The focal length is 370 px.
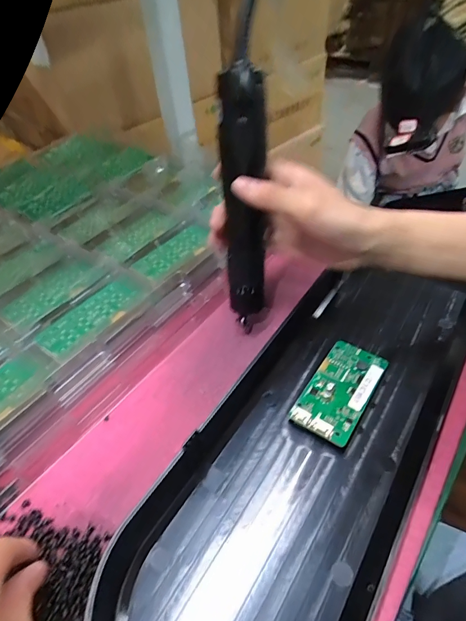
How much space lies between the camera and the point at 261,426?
303mm

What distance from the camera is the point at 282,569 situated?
9.22 inches

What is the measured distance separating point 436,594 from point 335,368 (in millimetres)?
260

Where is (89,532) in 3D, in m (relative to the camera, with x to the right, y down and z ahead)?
(-0.099, 0.153, 0.258)

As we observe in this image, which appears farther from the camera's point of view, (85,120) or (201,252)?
(85,120)

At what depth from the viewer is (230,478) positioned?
27.5cm

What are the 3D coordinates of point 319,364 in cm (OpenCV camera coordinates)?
(7.9, 4.9, 33.9)

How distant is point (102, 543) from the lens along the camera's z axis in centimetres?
25.2

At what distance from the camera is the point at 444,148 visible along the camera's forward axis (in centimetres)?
101.8

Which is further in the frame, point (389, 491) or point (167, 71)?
point (167, 71)

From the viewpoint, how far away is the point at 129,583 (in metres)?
0.232

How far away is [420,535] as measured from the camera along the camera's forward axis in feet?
0.805

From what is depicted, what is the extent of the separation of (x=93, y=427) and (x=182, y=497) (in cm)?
10.1

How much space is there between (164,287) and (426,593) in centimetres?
40.5

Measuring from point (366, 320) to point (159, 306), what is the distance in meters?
0.227

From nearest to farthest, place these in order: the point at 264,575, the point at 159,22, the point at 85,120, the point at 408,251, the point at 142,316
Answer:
the point at 264,575 → the point at 408,251 → the point at 142,316 → the point at 159,22 → the point at 85,120

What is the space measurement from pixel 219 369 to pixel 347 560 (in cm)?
17.6

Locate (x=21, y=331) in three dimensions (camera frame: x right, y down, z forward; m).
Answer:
(-0.191, 0.019, 0.338)

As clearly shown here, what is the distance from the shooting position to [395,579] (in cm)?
23.0

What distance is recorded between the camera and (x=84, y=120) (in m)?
1.002

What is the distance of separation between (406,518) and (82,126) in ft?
3.684

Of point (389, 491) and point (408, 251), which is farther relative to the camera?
point (408, 251)

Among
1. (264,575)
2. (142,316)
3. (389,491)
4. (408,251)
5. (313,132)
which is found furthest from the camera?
(313,132)
